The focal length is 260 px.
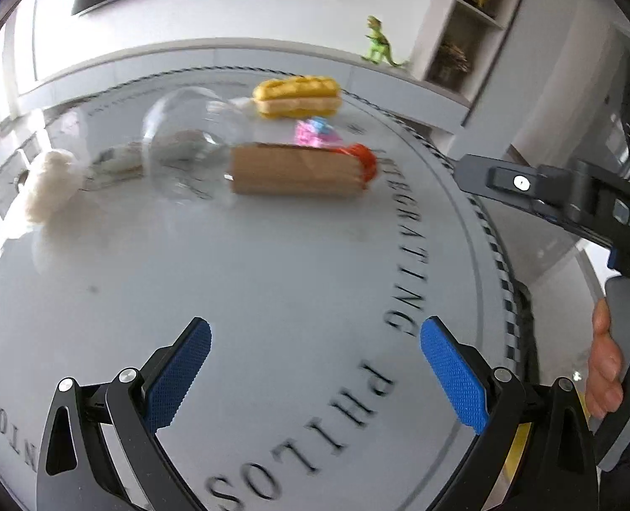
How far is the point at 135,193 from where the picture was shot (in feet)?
0.605

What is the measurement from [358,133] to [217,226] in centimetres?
23.3

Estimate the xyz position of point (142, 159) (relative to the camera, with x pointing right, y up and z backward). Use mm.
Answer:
(-158, 88, -187)

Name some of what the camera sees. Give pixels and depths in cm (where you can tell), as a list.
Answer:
- yellow ice-lolly toy (297,95): 27.3 cm
- white crumpled tissue (50,185)
- round grey table (274,289): 16.1 cm
- clear plastic bottle (199,151)
- orange cap (364,159): 19.8 cm

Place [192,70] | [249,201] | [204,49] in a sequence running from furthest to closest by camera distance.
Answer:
[204,49] → [192,70] → [249,201]

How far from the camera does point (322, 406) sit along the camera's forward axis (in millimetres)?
124

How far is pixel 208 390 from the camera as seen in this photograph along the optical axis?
11.7cm

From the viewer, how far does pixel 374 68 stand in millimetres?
949

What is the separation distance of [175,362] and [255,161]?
0.456ft

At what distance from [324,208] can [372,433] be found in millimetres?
170

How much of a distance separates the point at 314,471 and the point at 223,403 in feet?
0.200

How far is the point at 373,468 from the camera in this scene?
0.343 feet

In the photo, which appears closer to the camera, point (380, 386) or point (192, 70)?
point (380, 386)

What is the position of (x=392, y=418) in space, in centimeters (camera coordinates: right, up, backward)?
(4.5, -9.5, -12.4)

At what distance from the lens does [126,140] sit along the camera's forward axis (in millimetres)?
228

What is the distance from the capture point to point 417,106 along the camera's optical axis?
42.02 inches

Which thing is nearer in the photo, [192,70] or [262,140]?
[262,140]

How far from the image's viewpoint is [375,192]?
0.794 feet
